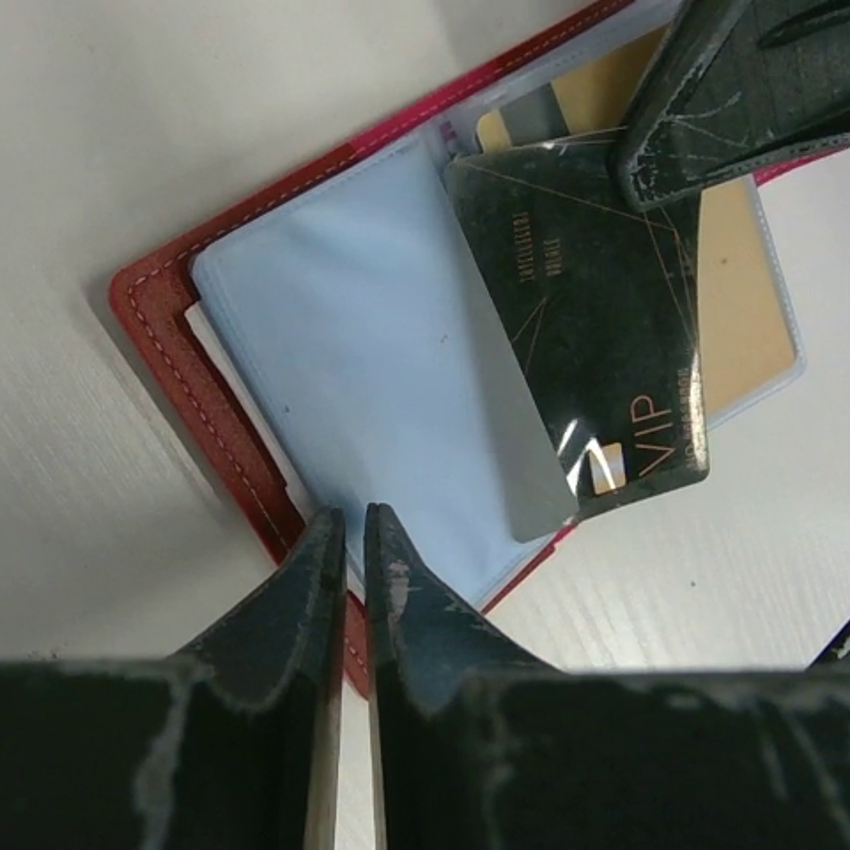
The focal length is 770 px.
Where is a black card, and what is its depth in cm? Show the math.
Location: (585, 261)
Endpoints: (553, 142), (683, 484)
Size in pixels = √((683 - 553)² + (484 - 142)²) = 366 px
Physical size ≈ 8.3 cm
Depth = focal length · physical size / size in pixels = 770 · 8.3 / 366 = 17.5 cm
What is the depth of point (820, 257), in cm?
23.0
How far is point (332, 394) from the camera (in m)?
0.148
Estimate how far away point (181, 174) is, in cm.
14.1
